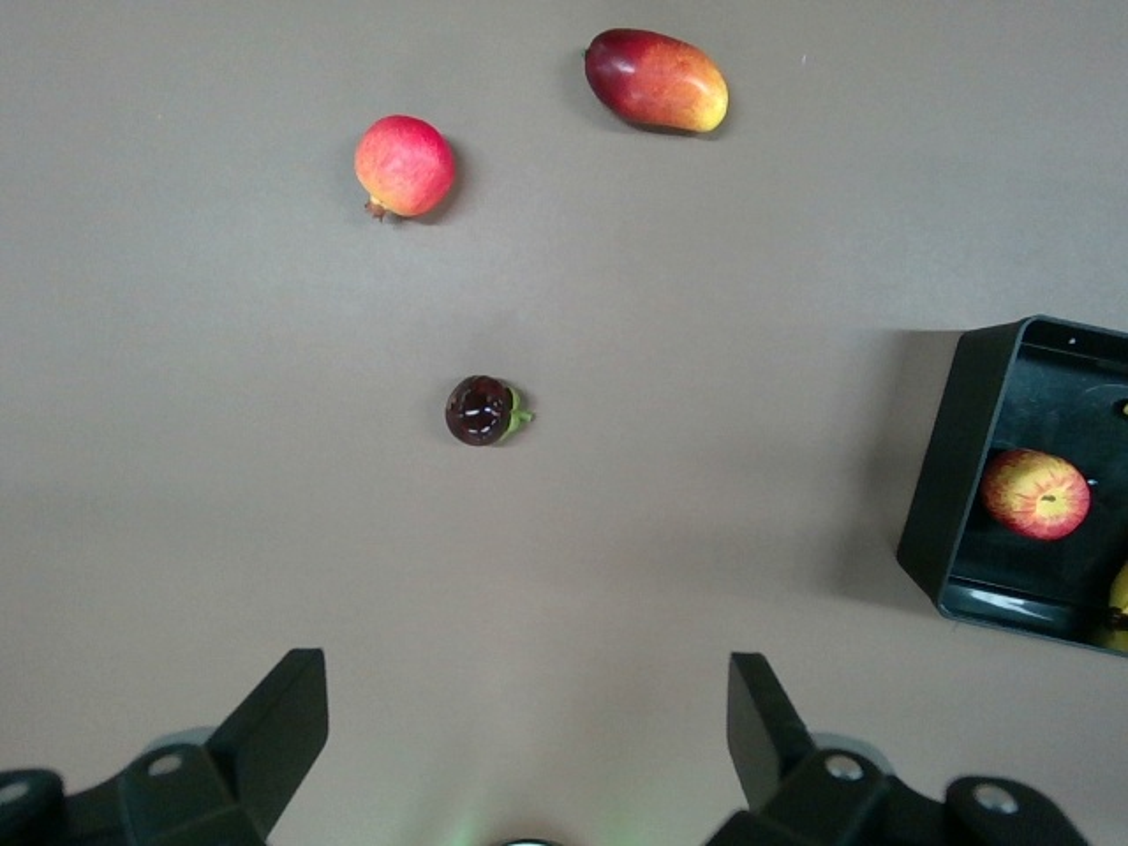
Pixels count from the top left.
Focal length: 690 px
the dark fruit at x=480, y=409 how wide
Give it in cm. Answer: roughly 7.0 centimetres
Looking at the picture, what's the actual width of the red fruit at x=404, y=166? Give it in cm. Answer: roughly 8.2 centimetres
Distance between the box at x=961, y=459 and the apple at x=1035, y=492 please
Give it in cm. Answer: roughly 6.8 centimetres
Give the 3D distance separating the dark fruit at x=480, y=409 and the mango at x=658, y=80. Give it in cm. Answer: roughly 29.9 centimetres
